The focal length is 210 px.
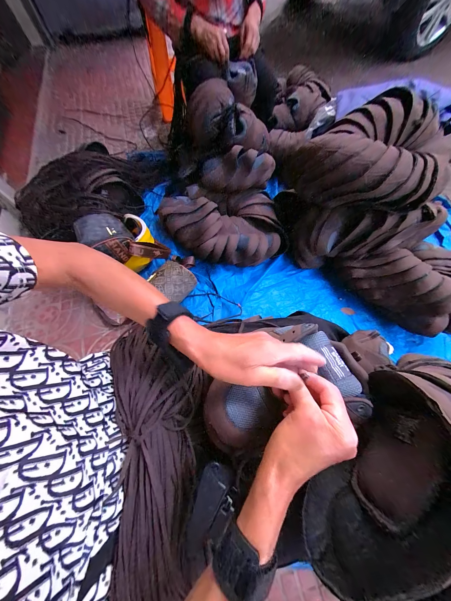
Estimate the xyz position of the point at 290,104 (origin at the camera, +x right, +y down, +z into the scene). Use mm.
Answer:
(302, -909, 959)

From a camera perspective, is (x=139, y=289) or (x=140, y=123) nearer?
(x=139, y=289)

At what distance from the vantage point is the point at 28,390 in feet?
0.632

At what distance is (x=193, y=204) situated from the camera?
78.4 cm

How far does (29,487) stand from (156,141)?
1.491 meters

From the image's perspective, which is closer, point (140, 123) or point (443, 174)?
point (443, 174)

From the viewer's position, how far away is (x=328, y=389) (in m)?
0.204

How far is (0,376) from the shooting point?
178 millimetres

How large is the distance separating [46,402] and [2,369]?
4.9 cm

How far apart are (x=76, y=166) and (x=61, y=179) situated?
0.261 feet

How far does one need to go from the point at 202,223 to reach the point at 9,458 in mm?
734

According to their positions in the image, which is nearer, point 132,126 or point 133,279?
point 133,279

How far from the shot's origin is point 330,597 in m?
0.483

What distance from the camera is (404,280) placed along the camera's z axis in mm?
628

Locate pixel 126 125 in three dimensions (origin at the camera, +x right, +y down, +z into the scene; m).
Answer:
(-0.588, -1.034, 1.224)

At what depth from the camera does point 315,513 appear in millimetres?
224

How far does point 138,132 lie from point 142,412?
147.0cm

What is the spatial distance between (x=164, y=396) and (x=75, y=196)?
0.946 m

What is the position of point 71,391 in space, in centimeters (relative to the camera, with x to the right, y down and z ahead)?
(-16.7, 9.9, 22.5)

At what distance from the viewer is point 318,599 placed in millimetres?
482

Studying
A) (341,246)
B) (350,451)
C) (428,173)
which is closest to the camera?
(350,451)

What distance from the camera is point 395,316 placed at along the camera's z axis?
0.674 m

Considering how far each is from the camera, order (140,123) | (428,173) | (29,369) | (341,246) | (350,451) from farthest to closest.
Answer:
(140,123) → (341,246) → (428,173) → (29,369) → (350,451)
